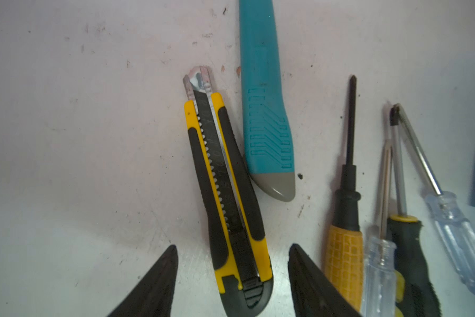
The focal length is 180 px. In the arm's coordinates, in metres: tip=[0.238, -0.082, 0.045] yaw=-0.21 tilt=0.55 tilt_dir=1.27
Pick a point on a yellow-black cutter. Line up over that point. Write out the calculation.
Yellow-black cutter: at (239, 252)
Going straight down, the gripper lands at: (227, 240)
Gap right in the image ≈ 0.008 m
Gap up in the image ≈ -0.007 m
Image right, in the arm's axes = (cos(yaw), sin(yaw)) = (cos(-0.21), sin(-0.21)) = (0.978, -0.208)
Image up, in the arm's axes = (-sin(yaw), cos(yaw)) = (0.208, 0.978)
Move = gap right · image right + gap up · image up = 0.008 · (0.978, -0.208) + (-0.007) · (0.208, 0.978) = (0.006, -0.009) m
New position = tip + move = (0.238, -0.082) + (0.006, -0.009) = (0.244, -0.091) m
Distance to move = √(0.006² + (-0.009)²) = 0.011 m
Lined up already (within 0.02 m)? 0.011 < 0.02, so yes
